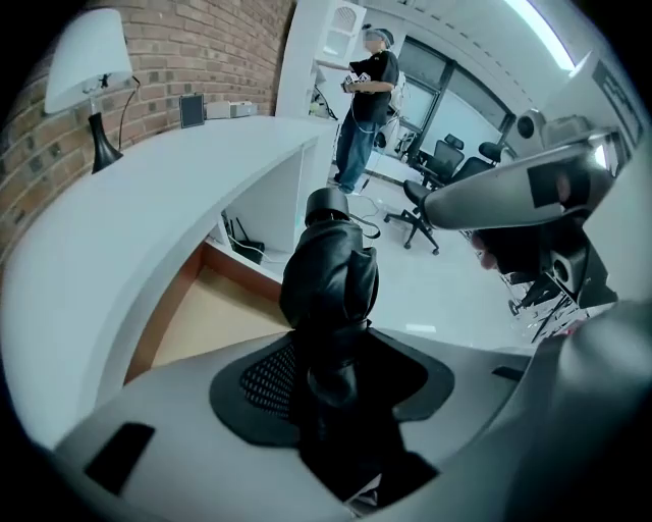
Of the spot at (x=428, y=268) and the black folded umbrella seen at (x=331, y=270), nearest the camera position is the black folded umbrella seen at (x=331, y=270).
Of the spot at (x=199, y=342) and the spot at (x=223, y=334), nearest the camera position is the spot at (x=199, y=342).
Of the spot at (x=322, y=172) and the spot at (x=216, y=199), nearest the camera position is the spot at (x=216, y=199).
Of the spot at (x=248, y=194) and the spot at (x=406, y=254), nearest the camera position is the spot at (x=248, y=194).
